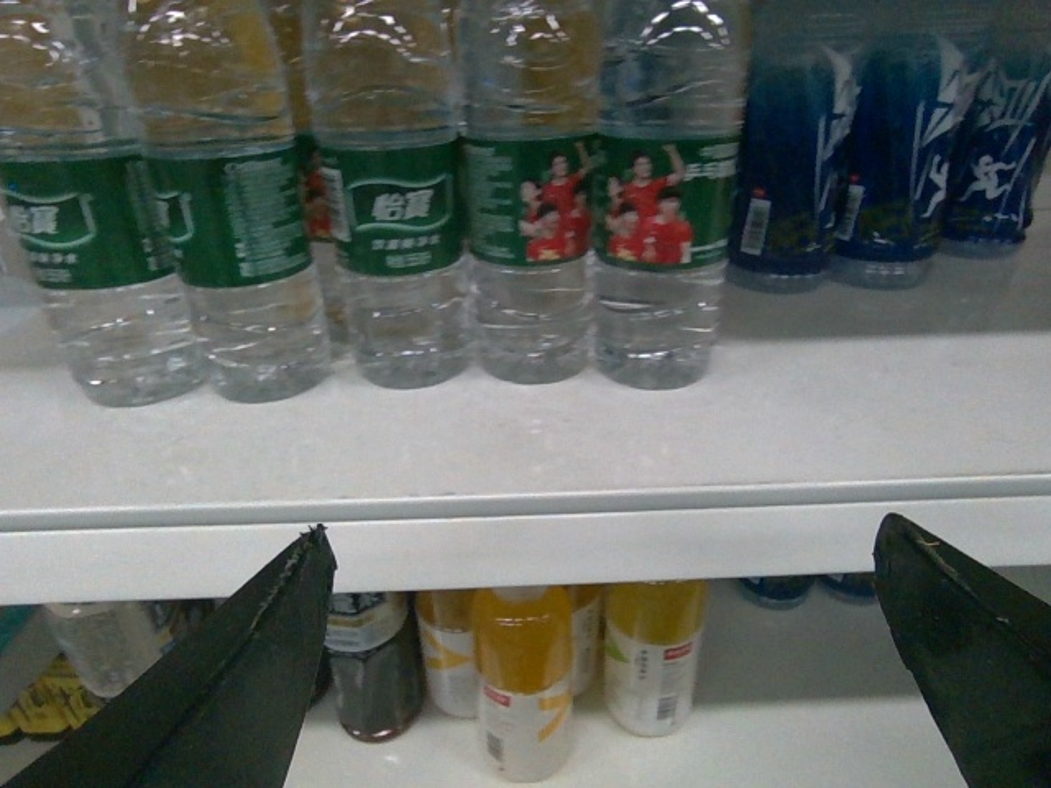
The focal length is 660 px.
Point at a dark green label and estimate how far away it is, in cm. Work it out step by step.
Position in the image: (232, 212)
Edges: (164, 227), (300, 207)
Apparent size = sqrt((300 - 164)**2 + (227 - 207)**2) = 137 px
Real size ~ 5.6 cm
Depth = focal length * real size / apparent size = 660 * 5.6 / 137 = 27.0 cm
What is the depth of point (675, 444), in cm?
28.5
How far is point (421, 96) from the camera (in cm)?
26.9
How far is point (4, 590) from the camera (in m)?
0.249
